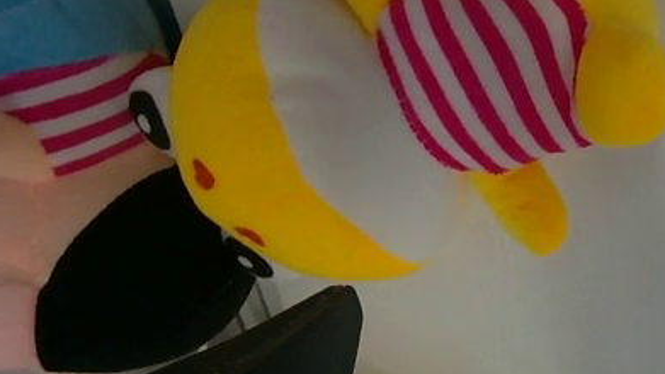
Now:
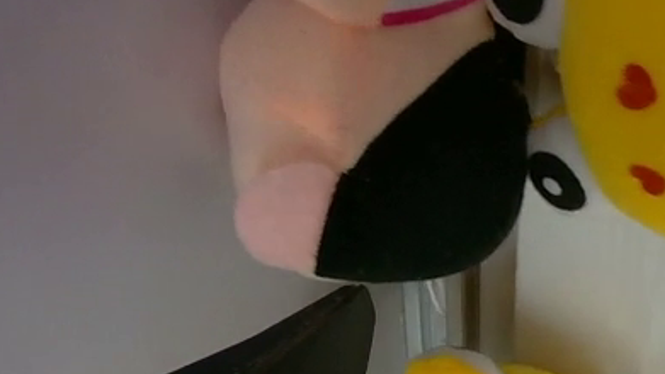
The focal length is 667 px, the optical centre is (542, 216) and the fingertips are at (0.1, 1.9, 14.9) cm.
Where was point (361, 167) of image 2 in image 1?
[53, 281]
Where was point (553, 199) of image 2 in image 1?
[254, 271]
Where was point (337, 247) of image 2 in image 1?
[56, 346]
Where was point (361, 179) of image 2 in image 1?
[57, 290]
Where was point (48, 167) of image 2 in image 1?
out of view
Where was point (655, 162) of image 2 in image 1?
[241, 221]
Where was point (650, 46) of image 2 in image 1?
[199, 144]
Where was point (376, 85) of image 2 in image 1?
[56, 219]
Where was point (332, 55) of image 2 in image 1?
[20, 206]
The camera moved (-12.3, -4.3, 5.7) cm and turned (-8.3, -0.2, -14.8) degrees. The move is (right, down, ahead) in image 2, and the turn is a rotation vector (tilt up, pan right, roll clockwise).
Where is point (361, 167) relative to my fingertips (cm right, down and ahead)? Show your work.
Match in image 1: (53, 281)
Lens distortion: small
Corrected for the turn = (53, 281) rotated by (8.3, 0.2, 14.8) degrees = (64, 57)
Shift in x = 64 - 361 = -297 px
Pixels from centre = 64 - 542 = -478 px
Depth = (focal length * move right - pixels from centre * move ahead) / shift = (667 * (-12.3) - (-478) * 5.7) / (-297) = (-8204.1 - (-2724.6)) / (-297) = -5479.5 / (-297) = 18.4 cm
Right of the camera = (x - centre x) * depth / focal length = (361 - 542) * 18.4 / 667 = -5.0 cm
Down from the camera = (y - centre y) * depth / focal length = (167 - 216) * 18.4 / 667 = -1.4 cm
Offset = (right, down, depth) - fingertips = (-5.0, -1.4, 18.4) - (0.1, 1.9, 14.9) = (-5.1, -3.3, 3.5) cm
Is that point where the fingertips would close? no
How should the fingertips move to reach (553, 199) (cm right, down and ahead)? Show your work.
Match in image 1: (254, 271)
Lens distortion: small
Corrected for the turn = (254, 271) rotated by (8.3, 0.2, 14.8) degrees = (263, 100)
Shift in x = 263 - 553 = -290 px
Pixels from centre = 263 - 542 = -279 px
Depth = (focal length * move right - pixels from centre * move ahead) / shift = (667 * (-12.3) - (-279) * 5.7) / (-290) = (-8204.1 - (-1590.3)) / (-290) = -6613.8 / (-290) = 22.8 cm
Right of the camera = (x - centre x) * depth / focal length = (553 - 542) * 22.8 / 667 = 0.4 cm
Down from the camera = (y - centre y) * depth / focal length = (199 - 216) * 22.8 / 667 = -0.6 cm
Offset = (right, down, depth) - fingertips = (0.4, -0.6, 22.8) - (0.1, 1.9, 14.9) = (0.3, -2.5, 7.9) cm
Is that point where the fingertips would close? no
